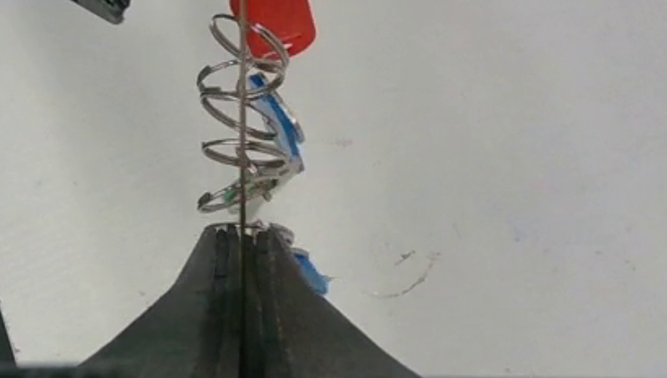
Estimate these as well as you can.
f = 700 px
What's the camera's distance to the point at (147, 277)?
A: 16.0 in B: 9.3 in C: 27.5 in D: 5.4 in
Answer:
A
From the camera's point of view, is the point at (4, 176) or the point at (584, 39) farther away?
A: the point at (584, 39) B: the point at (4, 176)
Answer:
A
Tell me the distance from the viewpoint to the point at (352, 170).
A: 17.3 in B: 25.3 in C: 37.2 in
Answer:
A
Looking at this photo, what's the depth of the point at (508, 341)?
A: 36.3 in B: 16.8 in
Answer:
B
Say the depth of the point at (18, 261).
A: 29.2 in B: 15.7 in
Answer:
B
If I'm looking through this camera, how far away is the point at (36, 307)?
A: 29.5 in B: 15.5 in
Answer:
B
